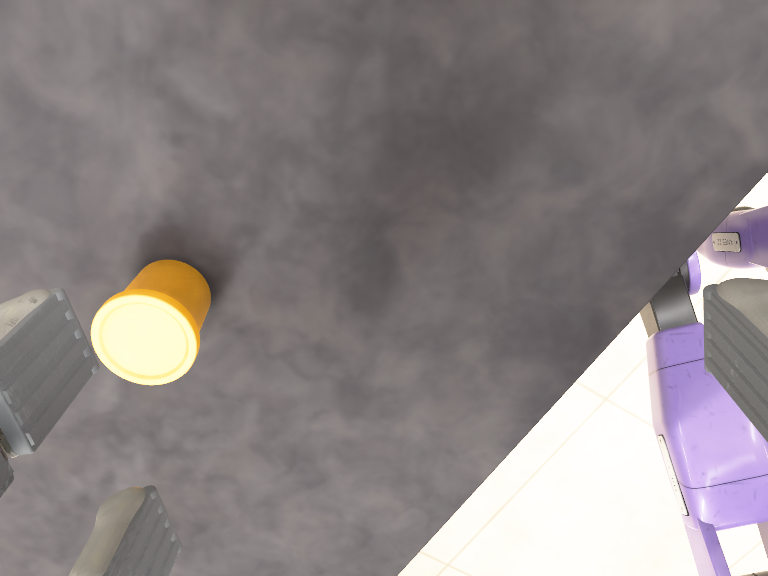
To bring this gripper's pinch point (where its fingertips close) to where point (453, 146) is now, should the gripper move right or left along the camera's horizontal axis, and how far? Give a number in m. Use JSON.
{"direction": "right", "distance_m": 0.041}

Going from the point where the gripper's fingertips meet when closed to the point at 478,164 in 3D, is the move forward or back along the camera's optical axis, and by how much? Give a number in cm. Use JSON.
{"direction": "forward", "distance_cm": 30.0}

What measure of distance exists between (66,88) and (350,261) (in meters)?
0.211

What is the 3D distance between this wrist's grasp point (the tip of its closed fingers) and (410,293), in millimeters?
343

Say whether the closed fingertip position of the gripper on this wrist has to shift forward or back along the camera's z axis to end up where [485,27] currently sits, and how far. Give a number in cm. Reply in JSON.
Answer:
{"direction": "forward", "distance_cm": 26.2}

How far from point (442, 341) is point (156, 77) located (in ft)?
0.869

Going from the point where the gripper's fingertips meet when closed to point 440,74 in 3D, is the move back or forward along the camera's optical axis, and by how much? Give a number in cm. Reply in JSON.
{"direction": "forward", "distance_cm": 27.5}

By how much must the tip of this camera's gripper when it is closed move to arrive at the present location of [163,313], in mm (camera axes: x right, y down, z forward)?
(-141, -4, 275)

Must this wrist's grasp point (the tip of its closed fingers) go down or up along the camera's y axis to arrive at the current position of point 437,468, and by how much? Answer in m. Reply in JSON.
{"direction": "down", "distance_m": 0.128}

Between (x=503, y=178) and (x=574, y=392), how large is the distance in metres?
1.134

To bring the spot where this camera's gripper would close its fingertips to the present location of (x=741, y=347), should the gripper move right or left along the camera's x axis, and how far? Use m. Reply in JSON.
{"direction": "right", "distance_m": 0.061}

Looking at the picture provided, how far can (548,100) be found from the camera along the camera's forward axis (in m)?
0.434

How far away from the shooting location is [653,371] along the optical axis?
2.699 ft

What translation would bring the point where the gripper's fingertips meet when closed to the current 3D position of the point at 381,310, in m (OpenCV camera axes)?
(-0.006, -0.004, 0.349)

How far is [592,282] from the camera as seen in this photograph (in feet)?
1.611

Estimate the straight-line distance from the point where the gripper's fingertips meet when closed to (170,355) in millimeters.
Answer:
321

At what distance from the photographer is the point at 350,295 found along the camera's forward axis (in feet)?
1.628

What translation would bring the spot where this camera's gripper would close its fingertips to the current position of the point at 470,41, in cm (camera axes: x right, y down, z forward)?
(4.8, -16.9, 26.6)

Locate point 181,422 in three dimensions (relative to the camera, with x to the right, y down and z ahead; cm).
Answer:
(-16.0, 10.6, 54.7)

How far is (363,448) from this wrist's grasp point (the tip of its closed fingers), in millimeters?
420
